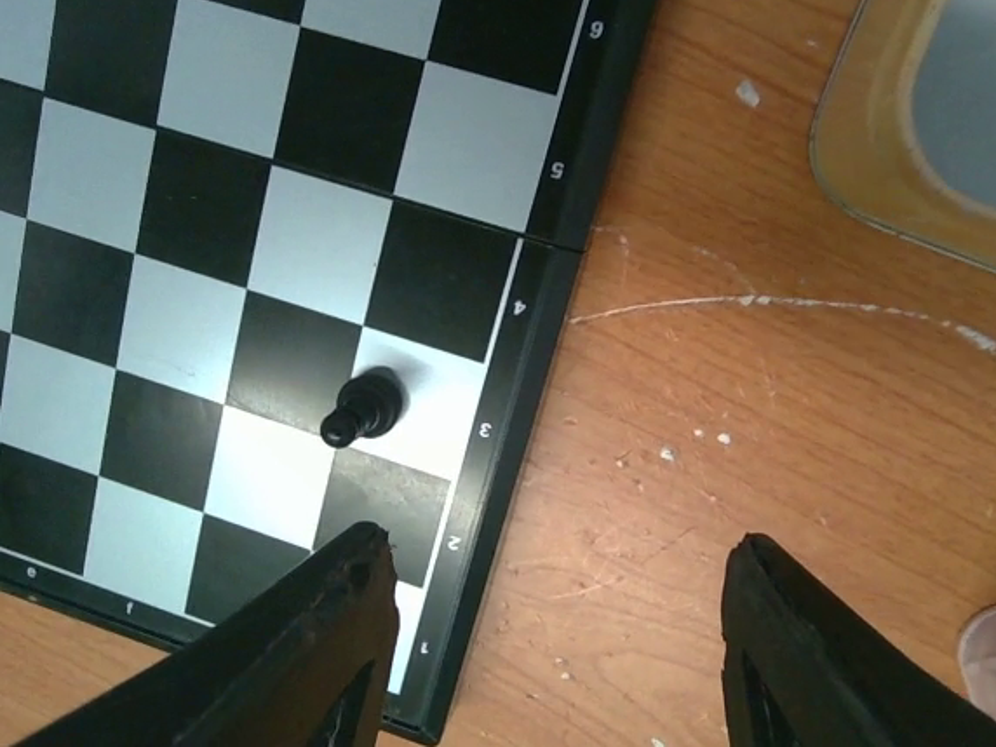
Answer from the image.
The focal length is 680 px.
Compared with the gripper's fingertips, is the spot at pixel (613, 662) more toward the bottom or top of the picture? The spot at pixel (613, 662) is closer to the bottom edge than the gripper's fingertips.
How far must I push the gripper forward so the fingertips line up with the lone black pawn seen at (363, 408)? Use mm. I'd say 63 mm.
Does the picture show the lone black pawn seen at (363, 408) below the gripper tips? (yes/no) No.
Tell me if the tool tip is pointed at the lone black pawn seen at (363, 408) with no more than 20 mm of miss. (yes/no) No
